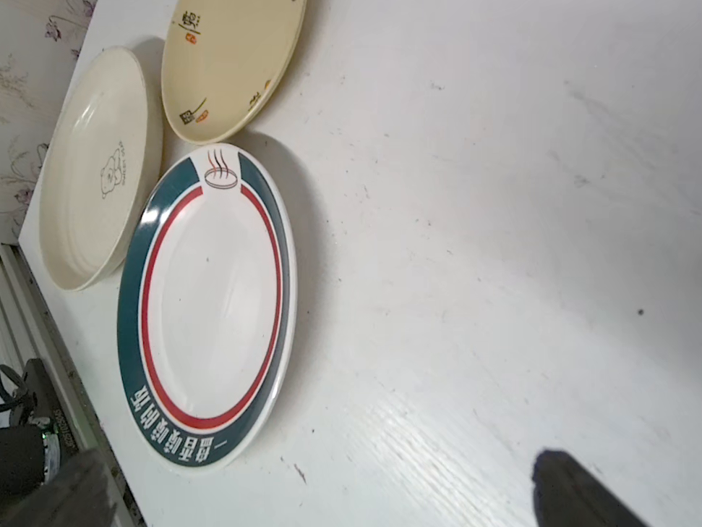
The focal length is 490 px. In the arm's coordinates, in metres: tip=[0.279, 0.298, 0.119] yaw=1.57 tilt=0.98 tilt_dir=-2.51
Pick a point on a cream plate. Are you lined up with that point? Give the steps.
Cream plate: pixel (108, 139)
Going straight down, the gripper lands at: (523, 416)
Gap right in the picture ~ -0.349 m
Gap up in the picture ~ 0.191 m
Picture right, in the arm's axes = (cos(yaw), sin(yaw)) = (cos(1.57), sin(1.57)) = (0.001, 1.000)
Picture up, in the arm's axes = (-sin(yaw), cos(yaw)) = (-1.000, 0.001)
Move = gap right * picture right + gap up * picture up = -0.349 * (0.001, 1.000) + 0.191 * (-1.000, 0.001) = (-0.191, -0.349) m
Target = tip + move = (0.279, 0.298) + (-0.191, -0.349) = (0.088, -0.051) m
Length of the move = sqrt((-0.191)**2 + (-0.349)**2) = 0.398 m
Lined up (within 0.02 m)? 0.398 >= 0.02, so no
